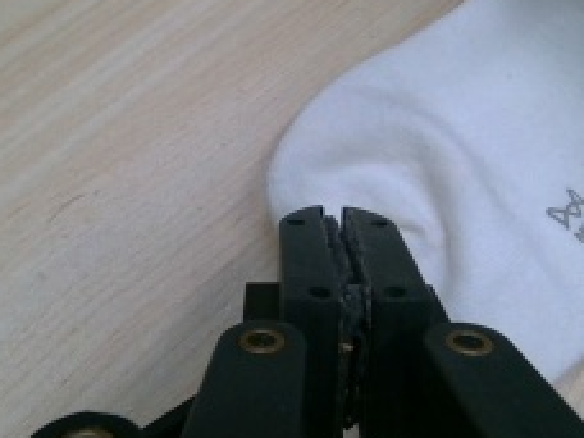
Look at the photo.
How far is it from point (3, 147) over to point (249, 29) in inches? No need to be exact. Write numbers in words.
Three inches
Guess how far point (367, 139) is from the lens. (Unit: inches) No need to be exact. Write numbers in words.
Five inches
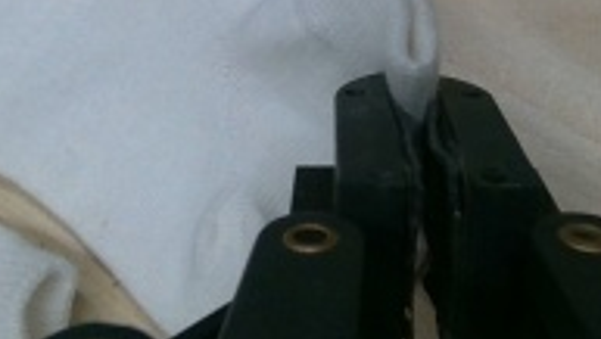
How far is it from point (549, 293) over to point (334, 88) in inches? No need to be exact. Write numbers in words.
Two inches
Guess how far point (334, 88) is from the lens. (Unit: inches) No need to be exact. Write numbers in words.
Four inches
